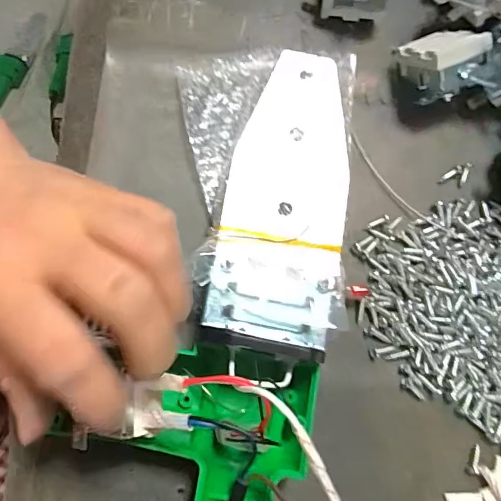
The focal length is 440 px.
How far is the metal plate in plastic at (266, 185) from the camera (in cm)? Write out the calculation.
Edges: (270, 48), (260, 350)
Actual span ~ 15.2 cm
Span in pixels = sqrt((270 - 260)**2 + (350 - 48)**2) = 302 px
Depth = focal length * actual span / span in pixels = 440 * 15.2 / 302 = 22.1 cm
